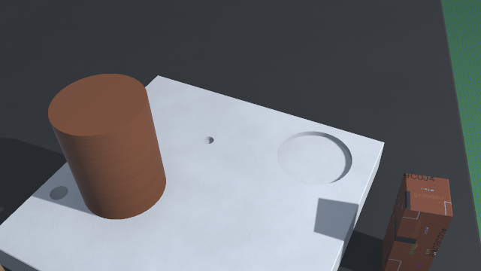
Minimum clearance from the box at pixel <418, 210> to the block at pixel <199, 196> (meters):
0.02
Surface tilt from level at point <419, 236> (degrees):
90
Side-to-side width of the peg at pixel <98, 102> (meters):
0.05
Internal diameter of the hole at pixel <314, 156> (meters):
0.05
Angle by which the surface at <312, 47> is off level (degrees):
0
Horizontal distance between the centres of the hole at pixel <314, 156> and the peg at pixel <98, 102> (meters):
0.12
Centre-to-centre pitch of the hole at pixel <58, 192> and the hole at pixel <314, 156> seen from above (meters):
0.16
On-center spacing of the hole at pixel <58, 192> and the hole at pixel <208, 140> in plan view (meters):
0.10
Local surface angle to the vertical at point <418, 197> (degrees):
90
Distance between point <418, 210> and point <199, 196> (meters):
0.13
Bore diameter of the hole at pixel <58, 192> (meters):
0.01
